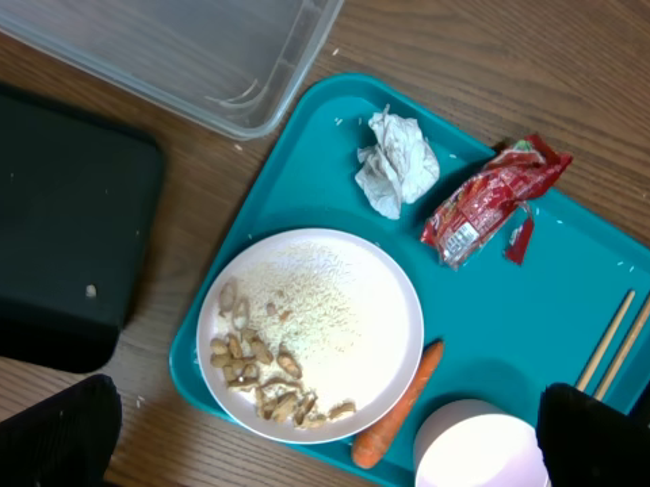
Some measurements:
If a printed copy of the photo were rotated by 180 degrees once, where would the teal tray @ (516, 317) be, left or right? left
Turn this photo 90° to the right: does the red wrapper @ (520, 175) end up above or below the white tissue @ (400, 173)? below
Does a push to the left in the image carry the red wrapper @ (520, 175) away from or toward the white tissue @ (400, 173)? toward
